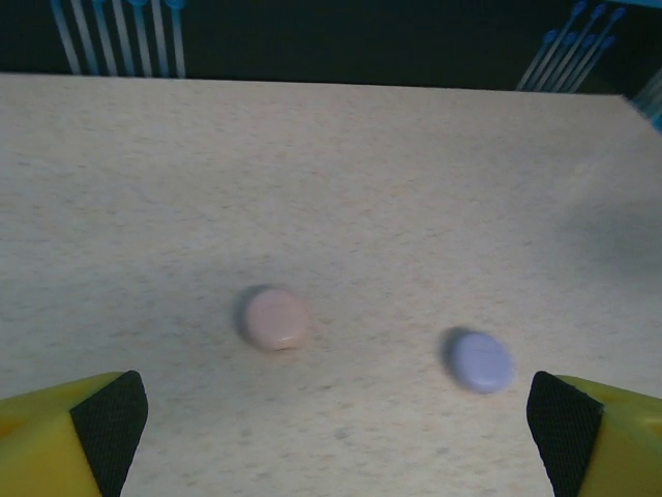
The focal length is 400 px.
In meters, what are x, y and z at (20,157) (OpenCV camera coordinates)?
(-0.280, -0.081, 0.359)

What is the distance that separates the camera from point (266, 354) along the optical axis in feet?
0.97

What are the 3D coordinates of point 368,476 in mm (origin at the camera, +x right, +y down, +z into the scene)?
(25, 150, 262)

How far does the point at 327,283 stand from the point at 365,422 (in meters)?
0.12

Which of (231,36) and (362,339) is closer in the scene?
(362,339)

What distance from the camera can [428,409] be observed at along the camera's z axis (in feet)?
0.98

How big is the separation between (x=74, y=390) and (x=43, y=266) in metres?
0.28

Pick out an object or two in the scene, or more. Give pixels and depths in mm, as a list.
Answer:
- shut pink round case (276, 317): 295 mm

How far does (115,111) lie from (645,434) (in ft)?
1.58

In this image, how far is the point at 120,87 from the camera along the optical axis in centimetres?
44.4

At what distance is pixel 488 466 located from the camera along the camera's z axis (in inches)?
11.07

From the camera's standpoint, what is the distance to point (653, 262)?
17.73 inches

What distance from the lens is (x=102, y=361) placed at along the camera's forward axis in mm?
271

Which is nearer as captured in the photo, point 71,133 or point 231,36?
point 71,133

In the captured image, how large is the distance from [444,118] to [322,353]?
380 mm

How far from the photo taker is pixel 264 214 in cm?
37.7

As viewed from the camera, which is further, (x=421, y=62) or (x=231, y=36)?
(x=421, y=62)

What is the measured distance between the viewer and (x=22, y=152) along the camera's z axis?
0.36 m
